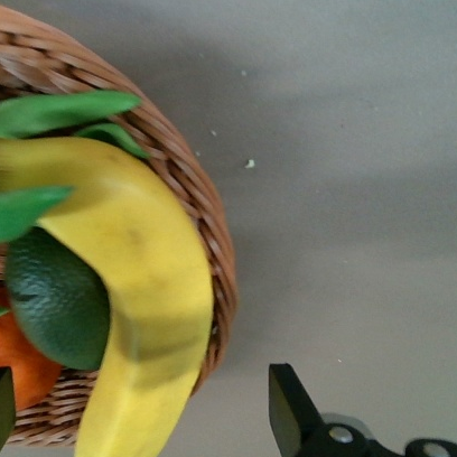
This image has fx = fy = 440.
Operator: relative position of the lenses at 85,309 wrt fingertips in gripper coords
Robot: Not in view.
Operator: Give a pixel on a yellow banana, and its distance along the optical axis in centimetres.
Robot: 140,270, 14.1 centimeters
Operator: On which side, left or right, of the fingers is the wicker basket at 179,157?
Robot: Right.
